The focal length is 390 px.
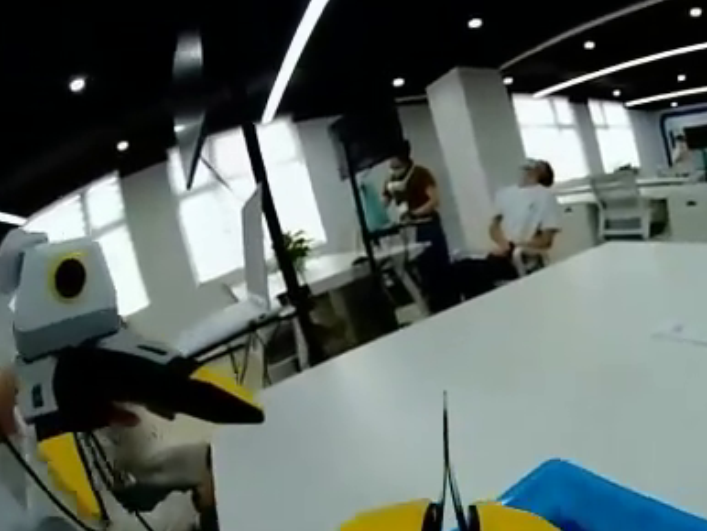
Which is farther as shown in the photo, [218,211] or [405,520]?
[218,211]

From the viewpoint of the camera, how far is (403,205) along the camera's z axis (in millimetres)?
2510

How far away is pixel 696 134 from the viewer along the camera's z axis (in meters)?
3.412

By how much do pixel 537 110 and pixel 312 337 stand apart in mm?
5641

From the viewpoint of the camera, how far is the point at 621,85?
4.573 metres

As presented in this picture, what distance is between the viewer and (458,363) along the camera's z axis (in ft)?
1.735

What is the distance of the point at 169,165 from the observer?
4.212 meters

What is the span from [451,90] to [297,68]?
1.701 metres

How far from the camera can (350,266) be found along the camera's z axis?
2.298 m

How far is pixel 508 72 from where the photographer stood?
14.191 ft

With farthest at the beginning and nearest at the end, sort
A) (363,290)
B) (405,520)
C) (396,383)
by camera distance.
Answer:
(363,290) > (396,383) > (405,520)

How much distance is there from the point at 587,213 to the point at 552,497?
3112mm

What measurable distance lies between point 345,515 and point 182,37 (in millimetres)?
969

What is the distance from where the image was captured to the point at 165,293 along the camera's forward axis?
4.205m

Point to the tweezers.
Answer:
(447, 469)

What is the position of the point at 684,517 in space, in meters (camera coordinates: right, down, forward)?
(0.162, 0.127, 0.110)

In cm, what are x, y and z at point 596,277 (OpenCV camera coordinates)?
(51.5, 1.4, 71.2)

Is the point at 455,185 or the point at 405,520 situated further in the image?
the point at 455,185
